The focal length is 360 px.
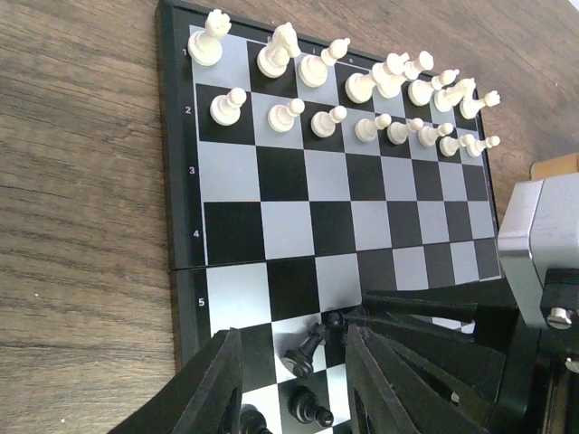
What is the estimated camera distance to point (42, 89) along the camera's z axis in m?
0.16

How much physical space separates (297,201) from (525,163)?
31.4 centimetres

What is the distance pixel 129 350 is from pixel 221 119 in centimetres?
12.2

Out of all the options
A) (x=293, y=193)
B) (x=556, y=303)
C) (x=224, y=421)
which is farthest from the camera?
(x=293, y=193)

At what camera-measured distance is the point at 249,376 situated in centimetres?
17.7

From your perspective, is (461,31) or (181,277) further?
(461,31)

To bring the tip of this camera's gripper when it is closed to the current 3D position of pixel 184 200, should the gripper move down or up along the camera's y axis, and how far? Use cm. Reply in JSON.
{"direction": "up", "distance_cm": 4.4}

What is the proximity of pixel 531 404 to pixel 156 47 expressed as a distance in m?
0.24

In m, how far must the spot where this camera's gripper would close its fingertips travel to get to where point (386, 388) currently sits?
0.04

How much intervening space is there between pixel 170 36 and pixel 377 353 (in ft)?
0.60

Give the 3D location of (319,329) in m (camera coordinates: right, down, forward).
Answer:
(0.015, 0.061, 0.198)

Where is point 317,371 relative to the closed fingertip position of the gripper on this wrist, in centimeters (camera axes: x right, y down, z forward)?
(1.3, 5.0, 10.2)

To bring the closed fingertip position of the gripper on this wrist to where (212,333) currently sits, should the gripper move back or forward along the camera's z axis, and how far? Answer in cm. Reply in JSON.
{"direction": "forward", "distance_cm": 7.6}

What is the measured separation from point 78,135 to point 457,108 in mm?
285

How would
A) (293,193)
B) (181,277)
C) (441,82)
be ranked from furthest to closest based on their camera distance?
(441,82) → (293,193) → (181,277)

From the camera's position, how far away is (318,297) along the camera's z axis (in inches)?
8.05

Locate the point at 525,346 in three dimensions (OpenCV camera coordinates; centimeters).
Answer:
(9.3, 5.1, 14.0)

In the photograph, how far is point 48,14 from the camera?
0.17m

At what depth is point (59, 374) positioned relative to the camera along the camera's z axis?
0.15m

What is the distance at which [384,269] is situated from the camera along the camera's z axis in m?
0.23

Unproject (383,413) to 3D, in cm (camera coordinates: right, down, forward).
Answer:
(1.6, 3.4, 6.1)

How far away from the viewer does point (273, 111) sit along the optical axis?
20.0 centimetres

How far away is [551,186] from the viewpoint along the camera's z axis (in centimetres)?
11.6

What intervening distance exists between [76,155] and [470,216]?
280 millimetres

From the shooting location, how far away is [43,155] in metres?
0.16

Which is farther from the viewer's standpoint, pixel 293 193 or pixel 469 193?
pixel 469 193
